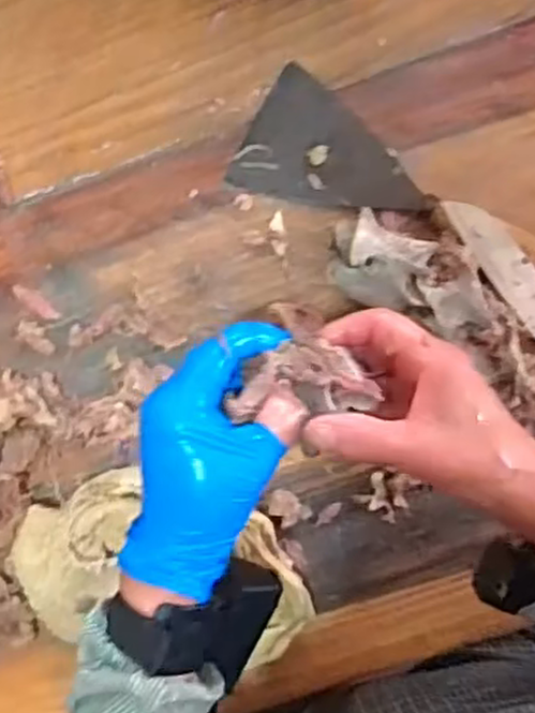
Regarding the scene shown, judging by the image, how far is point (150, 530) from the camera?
1.288ft

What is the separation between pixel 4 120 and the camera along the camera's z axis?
54.3 centimetres

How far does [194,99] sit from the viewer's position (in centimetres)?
54.8

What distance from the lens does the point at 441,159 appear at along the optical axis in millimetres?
559

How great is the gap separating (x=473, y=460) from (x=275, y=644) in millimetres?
238

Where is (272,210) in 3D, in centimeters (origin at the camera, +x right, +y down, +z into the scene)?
(0.2, -10.0, 55.0)

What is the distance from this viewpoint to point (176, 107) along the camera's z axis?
0.548 metres

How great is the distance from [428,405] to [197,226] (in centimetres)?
23.3

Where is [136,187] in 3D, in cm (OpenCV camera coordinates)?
(-9.3, -11.8, 54.9)

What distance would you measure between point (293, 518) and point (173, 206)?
9.17 inches

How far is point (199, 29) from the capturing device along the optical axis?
0.545 metres

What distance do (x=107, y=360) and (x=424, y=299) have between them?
21.6cm

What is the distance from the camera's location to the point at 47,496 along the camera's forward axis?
547 mm

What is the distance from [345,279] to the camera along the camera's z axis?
0.542m

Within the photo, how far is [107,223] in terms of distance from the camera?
1.796 feet

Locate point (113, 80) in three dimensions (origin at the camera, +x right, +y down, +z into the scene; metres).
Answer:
(-0.109, -0.191, 0.544)

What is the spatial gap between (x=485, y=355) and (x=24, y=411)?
0.308 m

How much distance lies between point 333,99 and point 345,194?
68 millimetres
